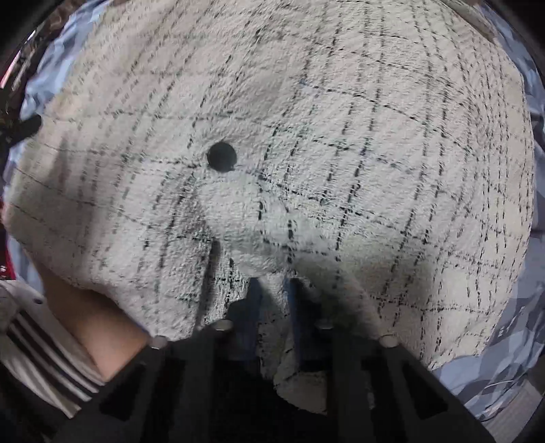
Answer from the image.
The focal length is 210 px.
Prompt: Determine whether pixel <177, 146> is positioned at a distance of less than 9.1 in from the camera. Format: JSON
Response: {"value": true}

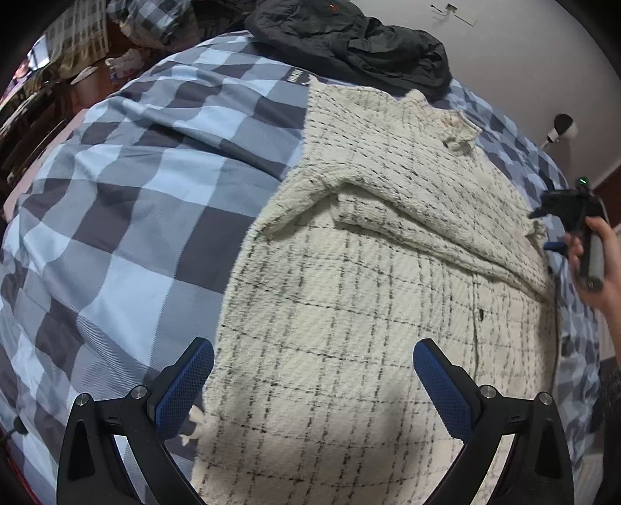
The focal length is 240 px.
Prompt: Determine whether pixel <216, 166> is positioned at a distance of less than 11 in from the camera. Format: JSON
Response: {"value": true}

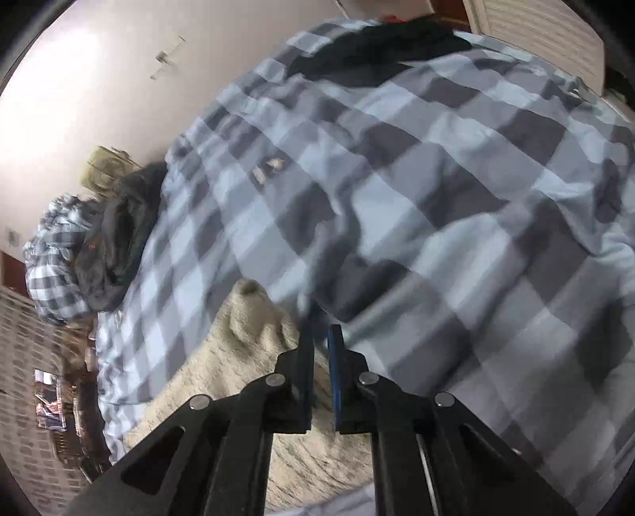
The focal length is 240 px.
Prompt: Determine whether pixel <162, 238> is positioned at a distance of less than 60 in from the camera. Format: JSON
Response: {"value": true}

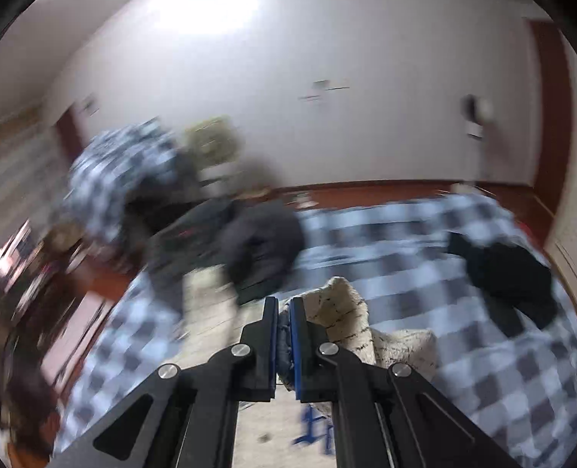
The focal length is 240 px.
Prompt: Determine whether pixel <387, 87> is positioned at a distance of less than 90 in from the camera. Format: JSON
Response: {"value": true}

